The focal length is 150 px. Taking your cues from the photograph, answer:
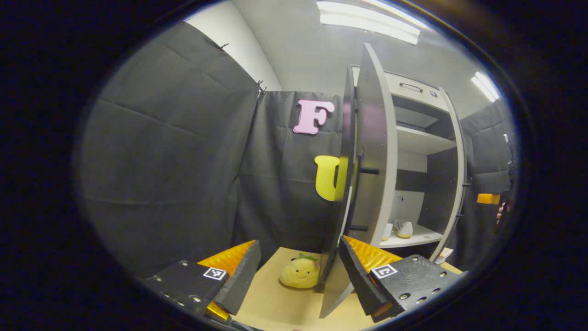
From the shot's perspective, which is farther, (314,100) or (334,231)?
(314,100)

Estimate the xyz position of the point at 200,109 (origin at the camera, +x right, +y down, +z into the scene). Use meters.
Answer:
(-0.499, -0.351, 0.612)

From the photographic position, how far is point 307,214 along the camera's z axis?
948mm

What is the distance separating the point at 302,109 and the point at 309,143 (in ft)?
1.071

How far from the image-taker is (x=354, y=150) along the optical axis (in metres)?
0.441

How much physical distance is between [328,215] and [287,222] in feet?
0.955

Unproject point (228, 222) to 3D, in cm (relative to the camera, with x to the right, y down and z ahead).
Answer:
(-44.1, 42.7, 85.7)

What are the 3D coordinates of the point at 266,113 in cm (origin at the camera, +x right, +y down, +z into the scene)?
(-22.1, -48.8, 109.2)

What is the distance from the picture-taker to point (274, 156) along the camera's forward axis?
104.1 cm

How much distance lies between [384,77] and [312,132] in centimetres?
85.5

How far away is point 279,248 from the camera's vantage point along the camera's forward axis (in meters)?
0.966

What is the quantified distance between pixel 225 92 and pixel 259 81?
0.576 meters

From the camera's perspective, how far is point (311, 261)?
1.895ft

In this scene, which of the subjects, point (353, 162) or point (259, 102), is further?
point (259, 102)

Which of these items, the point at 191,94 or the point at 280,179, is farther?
the point at 280,179

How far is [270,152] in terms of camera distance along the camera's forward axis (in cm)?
103.0

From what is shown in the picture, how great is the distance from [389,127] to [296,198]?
867 mm

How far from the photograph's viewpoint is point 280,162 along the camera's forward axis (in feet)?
3.416

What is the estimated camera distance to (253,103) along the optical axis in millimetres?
1102

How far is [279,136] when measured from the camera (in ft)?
3.485

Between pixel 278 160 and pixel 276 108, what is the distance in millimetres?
489
